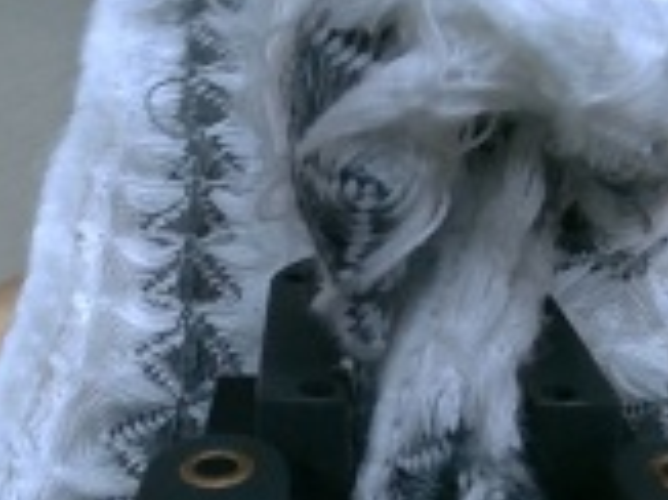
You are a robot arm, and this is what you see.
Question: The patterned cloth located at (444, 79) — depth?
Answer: Around 3.1 inches.

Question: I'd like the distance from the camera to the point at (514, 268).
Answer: 3.4 inches, roughly.

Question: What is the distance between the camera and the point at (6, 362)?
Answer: Roughly 3.8 inches from the viewpoint.

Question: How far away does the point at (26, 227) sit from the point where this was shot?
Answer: 4.3 inches.

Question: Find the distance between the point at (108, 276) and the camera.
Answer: 3.9 inches or so.

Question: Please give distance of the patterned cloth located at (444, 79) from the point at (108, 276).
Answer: Straight line: 1.7 inches.

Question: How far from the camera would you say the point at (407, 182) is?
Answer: 3.2 inches from the camera.

